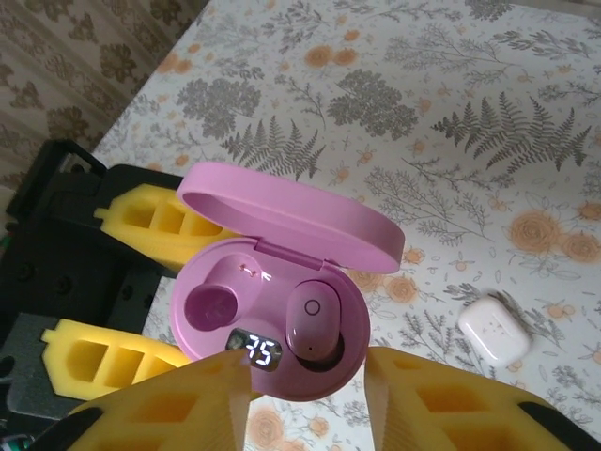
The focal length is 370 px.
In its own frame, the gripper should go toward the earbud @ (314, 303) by zero centimetres to the right and one centimetre up.
